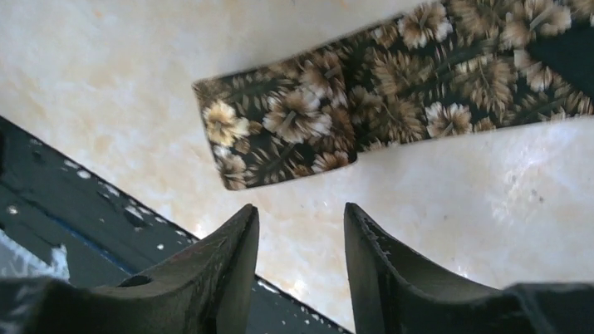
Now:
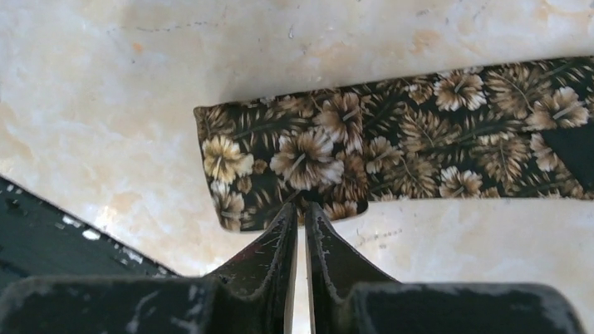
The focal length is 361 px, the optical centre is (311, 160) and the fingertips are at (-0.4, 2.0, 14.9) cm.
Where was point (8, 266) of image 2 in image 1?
[35, 205]
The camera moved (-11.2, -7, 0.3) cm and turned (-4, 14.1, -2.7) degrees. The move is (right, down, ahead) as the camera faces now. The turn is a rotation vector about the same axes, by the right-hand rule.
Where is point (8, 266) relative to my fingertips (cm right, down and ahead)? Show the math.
In image 1: (35, 205)
Lens distortion: small
Without the rotation = (35, 205) rotated by (4, -14.1, 2.7) degrees = (-142, 169)
Disparity in x = -142 − 8 = -150 px
Pixels from centre = -142 − 311 = -453 px
Depth = (focal length × move right − pixels from centre × move ahead) ÷ disparity = (361 × (-11.2) − (-453) × 0.3) ÷ (-150) = (-4043.2 − (-135.9)) ÷ (-150) = -3907.3 ÷ (-150) = 26.0 cm
Right of the camera ≈ -22.2 cm
Down from the camera ≈ 7.8 cm
Offset = (right, down, depth) − fingertips = (-22.2, 7.8, 26.0) − (-0.4, 2.0, 14.9) = (-21.8, 5.8, 11.1) cm
Would the fingertips close on that exact spot? no
